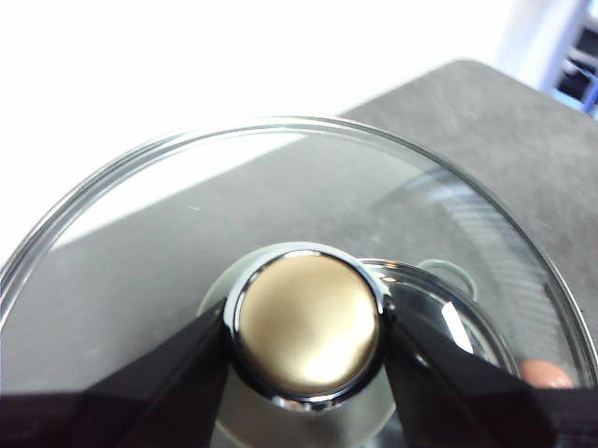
(1) Distance, the surface at 122,291 to the surface at 396,36? Use a full sentence.
Solution: The surface at 122,291 and the surface at 396,36 are 69.1 centimetres apart.
(2) i need the depth for the surface at 122,291
Use a full sentence.
Solution: From where the picture was taken, the surface at 122,291 is about 59.3 centimetres away.
(3) What's the distance from my viewpoint to the surface at 555,233? Use a full sentence.
Solution: The surface at 555,233 sits 65.9 centimetres from the camera.
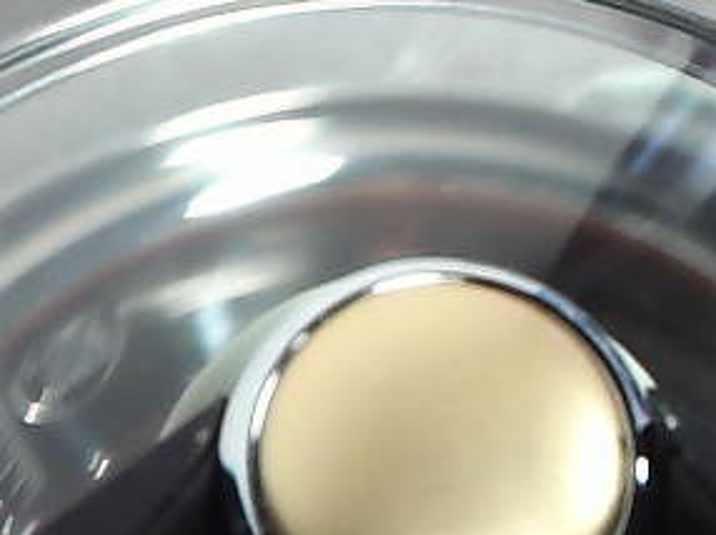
(4) Distance, the surface at 692,513 to the surface at 334,133? Use a full sentence.
Solution: The surface at 692,513 and the surface at 334,133 are 11.6 centimetres apart.
(5) i need the depth for the surface at 231,1
Use a full sentence.
Solution: From where the picture was taken, the surface at 231,1 is about 20.3 centimetres away.
(6) What's the distance from my viewpoint to the surface at 334,133? Use a full sentence.
Solution: The surface at 334,133 sits 20.5 centimetres from the camera.
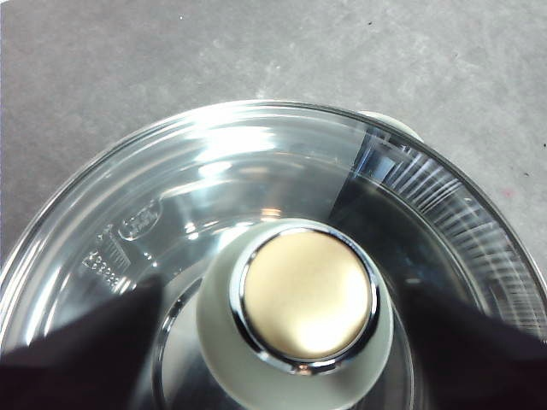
(7) Distance, the surface at 77,79 to the surface at 125,68? Use a full sentence.
Solution: The surface at 77,79 and the surface at 125,68 are 4.7 centimetres apart.
(8) i need the depth for the surface at 167,207
Use a full sentence.
Solution: From where the picture was taken, the surface at 167,207 is about 20.1 centimetres away.
(9) What's the distance from my viewpoint to the surface at 77,79? Use a full sentence.
Solution: The surface at 77,79 sits 38.9 centimetres from the camera.
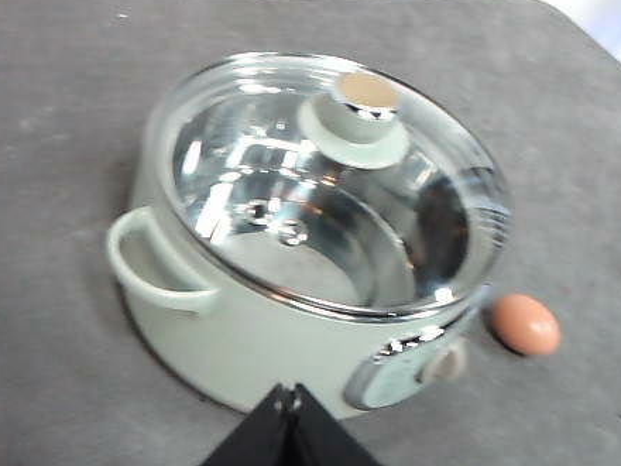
(10) Distance, the surface at 363,28 to the surface at 58,400? Use a full sentence.
Solution: The surface at 363,28 and the surface at 58,400 are 64.2 centimetres apart.
(11) i need the depth for the surface at 614,177
Use a full sentence.
Solution: From where the picture was taken, the surface at 614,177 is about 79.0 centimetres away.
(12) What's the distance from my viewpoint to the surface at 386,341? Use a full sentence.
Solution: The surface at 386,341 sits 35.1 centimetres from the camera.
